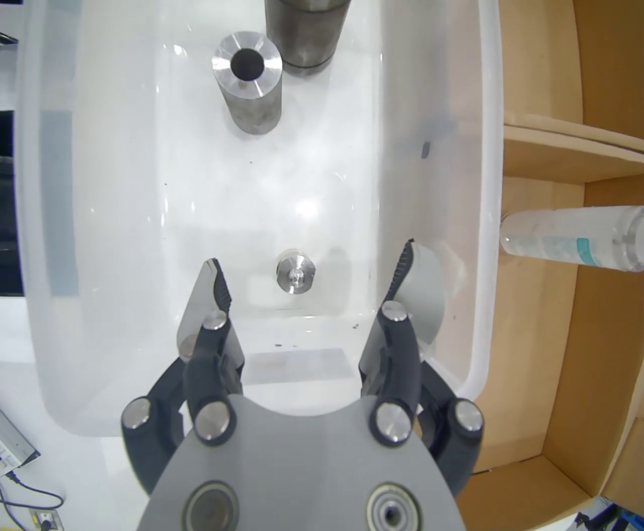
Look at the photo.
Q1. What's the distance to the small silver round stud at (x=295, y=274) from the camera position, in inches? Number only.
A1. 6.1

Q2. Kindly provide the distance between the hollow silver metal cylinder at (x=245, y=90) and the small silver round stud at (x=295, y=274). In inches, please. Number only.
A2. 4.2

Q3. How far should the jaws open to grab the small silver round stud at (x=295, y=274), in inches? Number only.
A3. 1.0

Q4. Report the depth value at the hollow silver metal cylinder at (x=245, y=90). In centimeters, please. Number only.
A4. 12.7

